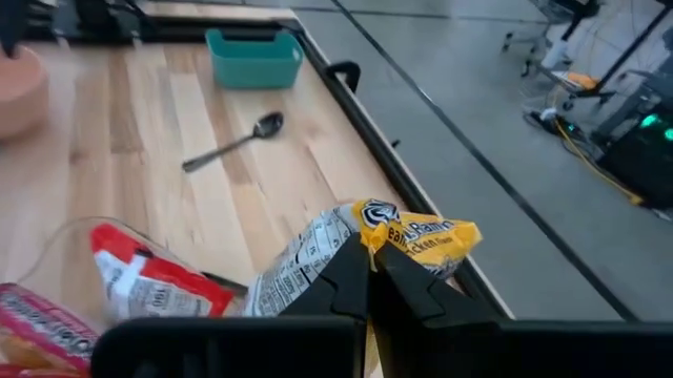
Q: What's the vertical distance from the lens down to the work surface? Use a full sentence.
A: The lens's height over the work surface is 34.6 centimeters.
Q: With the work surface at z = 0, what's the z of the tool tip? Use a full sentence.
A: The tool tip's height over the work surface is 25.7 centimeters.
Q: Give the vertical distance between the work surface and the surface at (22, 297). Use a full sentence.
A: The surface at (22, 297) is 11.2 centimeters above the work surface.
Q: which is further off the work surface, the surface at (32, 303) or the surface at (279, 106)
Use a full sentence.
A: The one that's higher is the surface at (32, 303).
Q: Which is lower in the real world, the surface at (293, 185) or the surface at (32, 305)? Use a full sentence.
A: Of the surface at (293, 185) and the surface at (32, 305), the surface at (293, 185) is lower.
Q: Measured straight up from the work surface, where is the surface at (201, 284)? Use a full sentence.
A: Measured up from the work surface, the surface at (201, 284) is at 12.5 centimeters.
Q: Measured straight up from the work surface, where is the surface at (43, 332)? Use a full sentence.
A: Measured up from the work surface, the surface at (43, 332) is at 11.2 centimeters.
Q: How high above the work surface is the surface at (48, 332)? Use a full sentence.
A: The surface at (48, 332) is 11.3 centimeters above the work surface.
